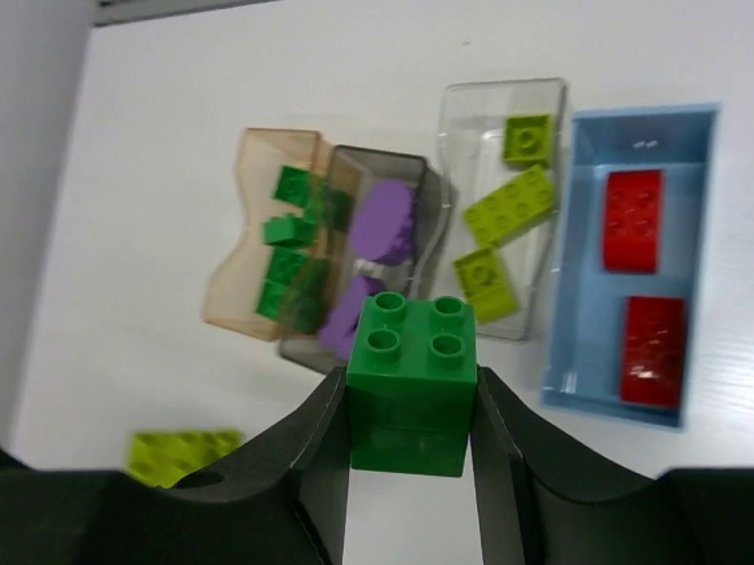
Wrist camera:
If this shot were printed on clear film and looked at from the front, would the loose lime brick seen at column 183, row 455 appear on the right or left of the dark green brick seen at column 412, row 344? left
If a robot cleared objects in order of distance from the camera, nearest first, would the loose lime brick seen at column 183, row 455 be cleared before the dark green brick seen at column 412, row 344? no
